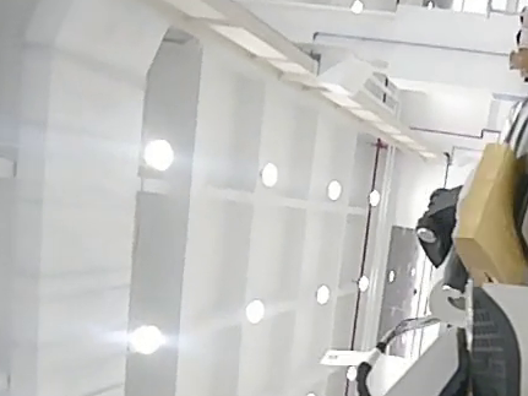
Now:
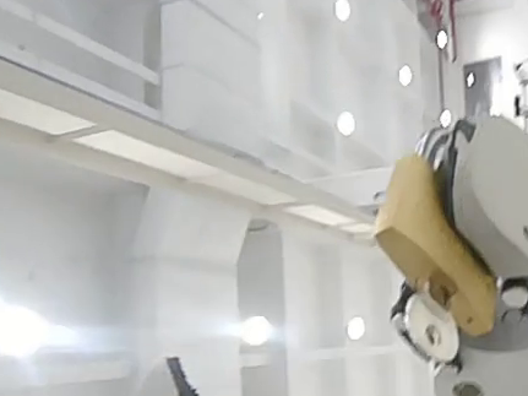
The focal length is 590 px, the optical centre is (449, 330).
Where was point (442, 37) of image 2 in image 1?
out of view
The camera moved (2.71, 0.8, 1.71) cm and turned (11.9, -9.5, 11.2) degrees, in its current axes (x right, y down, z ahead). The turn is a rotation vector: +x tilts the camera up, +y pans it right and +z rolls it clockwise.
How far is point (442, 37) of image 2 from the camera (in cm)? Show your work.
Match in image 1: out of view, so can't triangulate
Depth by eye ≈ 732.0 cm
